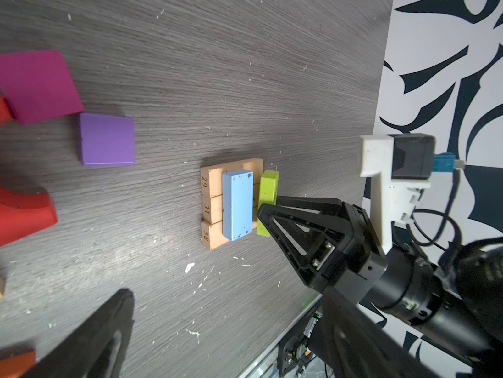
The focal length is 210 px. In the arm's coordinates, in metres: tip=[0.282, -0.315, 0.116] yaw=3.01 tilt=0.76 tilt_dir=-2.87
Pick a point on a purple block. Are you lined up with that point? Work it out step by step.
Purple block: pixel (32, 76)
Spot straight below the gripper: (139, 229)
Error right in the image ≈ -0.052 m
Error up in the image ≈ 0.095 m
Image right, in the arm's axes = (cos(yaw), sin(yaw)) = (cos(3.01), sin(3.01)) = (-0.991, 0.131)
Image up, in the arm's axes = (-sin(yaw), cos(yaw)) = (-0.131, -0.991)
Move = error right × image right + error up × image up = -0.052 × (-0.991, 0.131) + 0.095 × (-0.131, -0.991) = (0.039, -0.101) m
Goal = tip + move = (0.282, -0.315) + (0.039, -0.101) = (0.321, -0.416) m
Length of the move = √(0.039² + (-0.101)²) = 0.108 m
Lined up (within 0.02 m)? 0.108 ≥ 0.02, so no
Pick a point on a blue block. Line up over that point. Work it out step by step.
Blue block: pixel (237, 181)
Spot straight below the gripper: (139, 229)
Error right in the image ≈ 0.080 m
Error up in the image ≈ 0.031 m
Image right, in the arm's axes = (cos(yaw), sin(yaw)) = (cos(3.01), sin(3.01)) = (-0.991, 0.131)
Image up, in the arm's axes = (-sin(yaw), cos(yaw)) = (-0.131, -0.991)
Move = error right × image right + error up × image up = 0.080 × (-0.991, 0.131) + 0.031 × (-0.131, -0.991) = (-0.083, -0.020) m
Goal = tip + move = (0.282, -0.315) + (-0.083, -0.020) = (0.199, -0.335) m
Length of the move = √((-0.083)² + (-0.020)²) = 0.085 m
Lined up already (within 0.02 m)? 0.085 ≥ 0.02, so no
